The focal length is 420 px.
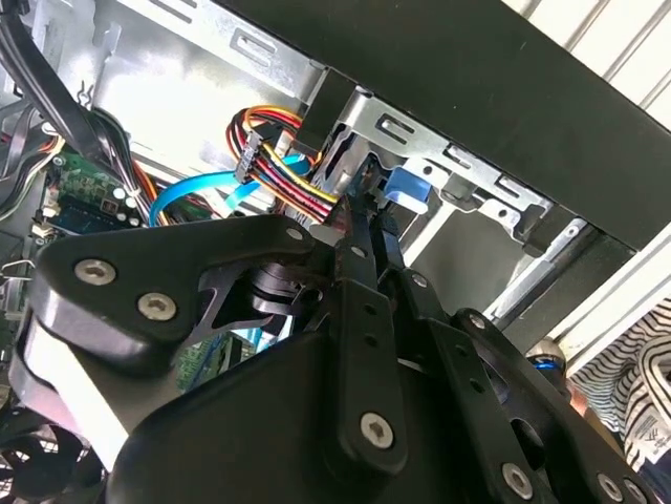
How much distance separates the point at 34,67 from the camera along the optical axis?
0.151 metres

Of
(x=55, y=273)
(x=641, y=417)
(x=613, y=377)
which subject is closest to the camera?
(x=55, y=273)

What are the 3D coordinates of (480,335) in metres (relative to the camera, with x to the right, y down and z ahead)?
(0.039, 0.023, 0.111)

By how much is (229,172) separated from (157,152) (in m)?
0.138

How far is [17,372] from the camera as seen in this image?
2.85 inches

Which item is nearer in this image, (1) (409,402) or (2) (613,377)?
(1) (409,402)

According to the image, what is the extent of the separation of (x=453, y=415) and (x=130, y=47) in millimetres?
286

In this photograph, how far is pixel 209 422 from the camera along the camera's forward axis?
0.060 meters

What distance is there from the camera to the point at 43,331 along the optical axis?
6.6 centimetres

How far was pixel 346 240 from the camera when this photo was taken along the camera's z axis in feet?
0.409

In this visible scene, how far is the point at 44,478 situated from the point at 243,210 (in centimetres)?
25.5

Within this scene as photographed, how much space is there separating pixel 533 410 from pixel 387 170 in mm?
90

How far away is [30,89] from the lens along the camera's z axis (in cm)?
15.6

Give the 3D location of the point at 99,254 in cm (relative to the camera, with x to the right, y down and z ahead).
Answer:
(-4.2, 0.1, 7.4)

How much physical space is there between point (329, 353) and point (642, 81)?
33.7 cm

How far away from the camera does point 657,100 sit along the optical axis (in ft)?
0.986

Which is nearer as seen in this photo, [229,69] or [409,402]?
[409,402]

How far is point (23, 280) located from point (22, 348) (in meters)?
0.298

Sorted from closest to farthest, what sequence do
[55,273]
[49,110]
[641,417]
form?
[55,273]
[49,110]
[641,417]

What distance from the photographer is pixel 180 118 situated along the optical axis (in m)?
0.288

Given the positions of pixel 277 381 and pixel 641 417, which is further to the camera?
pixel 641 417

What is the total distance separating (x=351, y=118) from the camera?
0.125 m

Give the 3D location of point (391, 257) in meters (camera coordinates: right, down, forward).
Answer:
(0.019, 0.002, 0.135)
